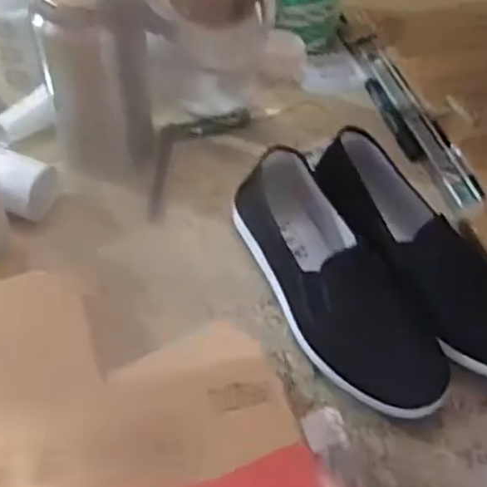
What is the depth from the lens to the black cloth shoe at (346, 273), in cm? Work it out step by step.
Edges: (253, 168), (429, 414)
Physical span parallel to the image plane ≈ 26.5 cm
Apparent span = sqrt((429 - 253)^2 + (414 - 168)^2) = 302 px
Focal length ≈ 640 px
Distance = focal length * physical span / apparent span = 640 * 26.5 / 302 = 56.2 cm
